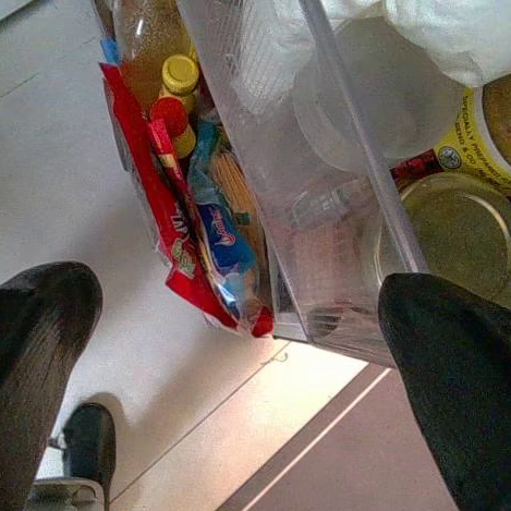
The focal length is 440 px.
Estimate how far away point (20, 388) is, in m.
0.07
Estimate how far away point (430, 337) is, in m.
0.08
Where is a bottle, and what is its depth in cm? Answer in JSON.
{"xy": [180, 70], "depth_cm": 40.4}
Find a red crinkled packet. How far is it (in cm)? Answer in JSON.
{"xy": [187, 280], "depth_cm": 40.8}
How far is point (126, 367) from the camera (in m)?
0.66
